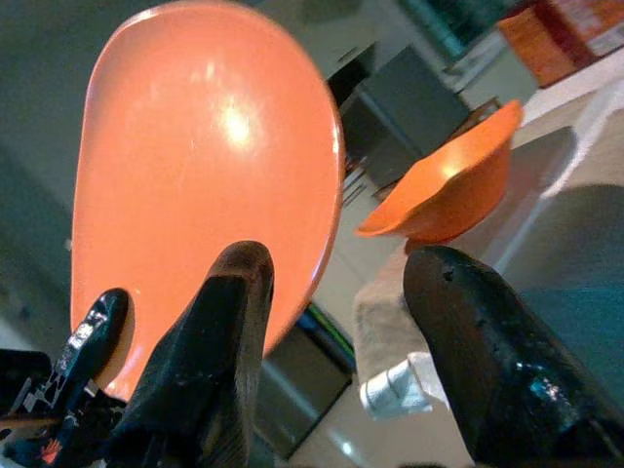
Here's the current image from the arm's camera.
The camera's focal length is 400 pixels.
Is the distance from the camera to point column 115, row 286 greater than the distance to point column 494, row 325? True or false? true
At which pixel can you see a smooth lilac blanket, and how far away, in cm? can't see any smooth lilac blanket
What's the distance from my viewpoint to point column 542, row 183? 34.7 centimetres
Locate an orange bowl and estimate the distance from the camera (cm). column 448, row 186, 34.7 centimetres
